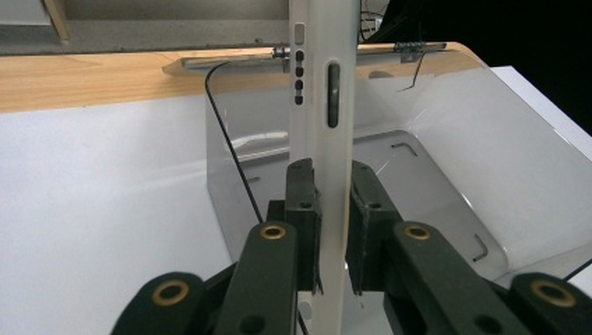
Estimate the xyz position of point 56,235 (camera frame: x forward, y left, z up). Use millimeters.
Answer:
(185, 148, -42)

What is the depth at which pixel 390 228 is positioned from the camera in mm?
77

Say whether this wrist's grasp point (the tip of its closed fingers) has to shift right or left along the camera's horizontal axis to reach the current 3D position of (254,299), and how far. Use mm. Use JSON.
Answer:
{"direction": "left", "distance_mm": 18}

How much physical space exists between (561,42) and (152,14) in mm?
1590

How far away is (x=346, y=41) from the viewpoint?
7.6 centimetres

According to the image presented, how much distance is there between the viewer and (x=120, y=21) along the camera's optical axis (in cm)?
125.0

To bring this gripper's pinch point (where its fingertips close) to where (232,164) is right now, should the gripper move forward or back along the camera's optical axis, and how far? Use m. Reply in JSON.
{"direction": "forward", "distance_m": 0.024}

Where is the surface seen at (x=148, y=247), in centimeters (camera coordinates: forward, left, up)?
(19.4, 9.5, -5.2)

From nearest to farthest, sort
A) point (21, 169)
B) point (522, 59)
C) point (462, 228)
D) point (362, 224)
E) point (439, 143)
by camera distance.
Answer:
1. point (362, 224)
2. point (21, 169)
3. point (462, 228)
4. point (439, 143)
5. point (522, 59)

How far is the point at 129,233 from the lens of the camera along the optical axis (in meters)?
0.196

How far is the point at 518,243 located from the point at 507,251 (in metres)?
0.014

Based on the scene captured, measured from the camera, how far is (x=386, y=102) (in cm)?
28.4

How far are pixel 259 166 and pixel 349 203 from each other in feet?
0.558

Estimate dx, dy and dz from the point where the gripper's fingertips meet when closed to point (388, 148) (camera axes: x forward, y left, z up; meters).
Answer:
(0.192, -0.084, 0.025)

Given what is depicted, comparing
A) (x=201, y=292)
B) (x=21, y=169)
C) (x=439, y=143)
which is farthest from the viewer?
(x=439, y=143)

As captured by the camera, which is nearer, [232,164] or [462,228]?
[232,164]

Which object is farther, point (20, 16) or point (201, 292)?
point (20, 16)

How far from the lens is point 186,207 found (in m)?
0.217

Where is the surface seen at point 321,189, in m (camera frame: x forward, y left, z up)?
(0.089, -0.008, -0.007)

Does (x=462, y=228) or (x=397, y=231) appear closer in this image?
(x=397, y=231)

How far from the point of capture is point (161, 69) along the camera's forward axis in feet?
1.048

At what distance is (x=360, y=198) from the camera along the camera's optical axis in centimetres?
8.4

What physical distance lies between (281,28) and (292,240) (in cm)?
161.9

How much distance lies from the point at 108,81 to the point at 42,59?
0.215ft

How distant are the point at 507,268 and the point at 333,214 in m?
0.245

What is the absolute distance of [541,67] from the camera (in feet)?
3.569

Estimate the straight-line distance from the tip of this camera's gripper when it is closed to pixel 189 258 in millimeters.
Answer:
128
